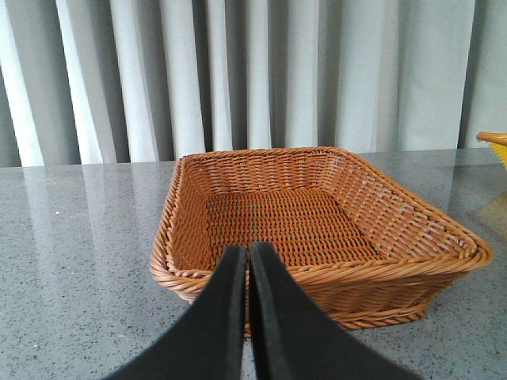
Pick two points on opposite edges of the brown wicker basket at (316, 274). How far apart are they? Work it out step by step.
Physical span ≈ 25.8 cm
Edges: (164, 207), (488, 263)
Span in the image = sqrt((488 - 164)^2 + (263 - 207)^2) = 329 px
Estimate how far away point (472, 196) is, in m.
0.555
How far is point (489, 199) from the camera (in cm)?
54.4
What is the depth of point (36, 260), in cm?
40.4
